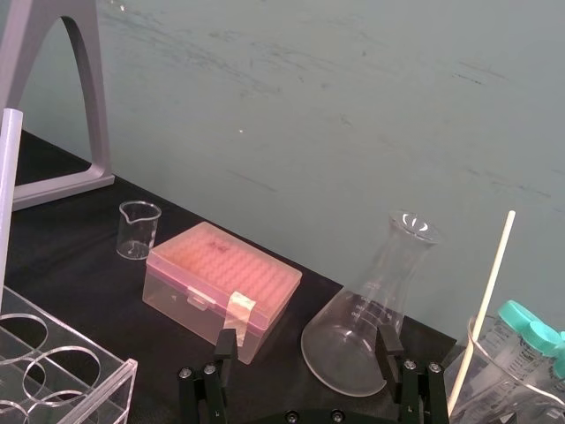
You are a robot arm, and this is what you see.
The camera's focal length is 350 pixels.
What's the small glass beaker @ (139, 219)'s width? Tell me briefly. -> That'd be about 1.3 inches.
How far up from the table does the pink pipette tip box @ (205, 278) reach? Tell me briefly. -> Its top is 2.2 inches up.
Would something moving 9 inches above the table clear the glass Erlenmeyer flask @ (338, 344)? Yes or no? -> Yes.
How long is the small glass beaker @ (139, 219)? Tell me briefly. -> It comes to about 2.3 inches.
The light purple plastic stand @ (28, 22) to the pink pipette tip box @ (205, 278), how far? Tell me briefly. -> Approximately 10.4 inches.
